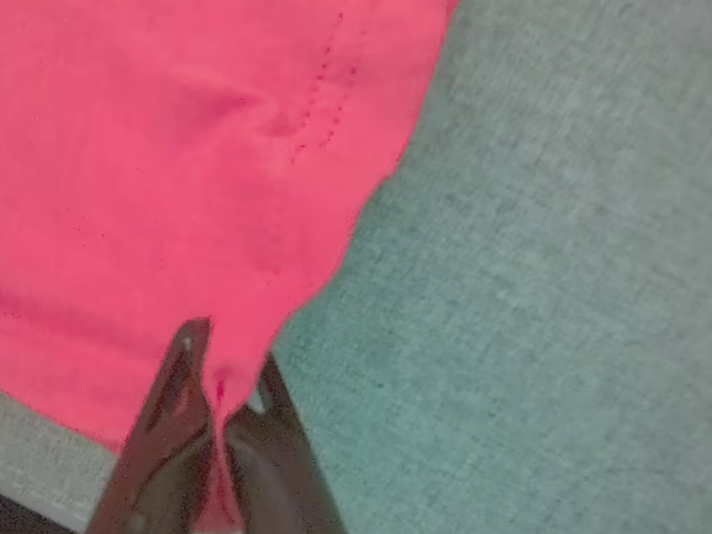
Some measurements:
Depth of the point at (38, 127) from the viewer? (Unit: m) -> Depth: 0.126 metres.
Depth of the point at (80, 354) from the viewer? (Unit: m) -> Depth: 0.127 metres.
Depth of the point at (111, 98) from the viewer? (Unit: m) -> Depth: 0.126 metres.
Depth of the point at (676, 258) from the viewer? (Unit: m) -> Depth: 0.143 metres.
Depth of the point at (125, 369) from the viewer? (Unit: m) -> Depth: 0.128 metres.
